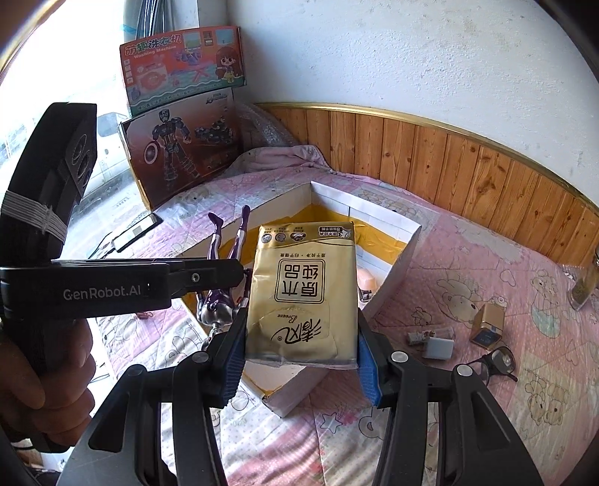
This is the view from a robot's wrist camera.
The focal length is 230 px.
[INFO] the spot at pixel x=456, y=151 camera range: 44.6 centimeters.
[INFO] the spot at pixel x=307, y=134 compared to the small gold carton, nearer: The small gold carton.
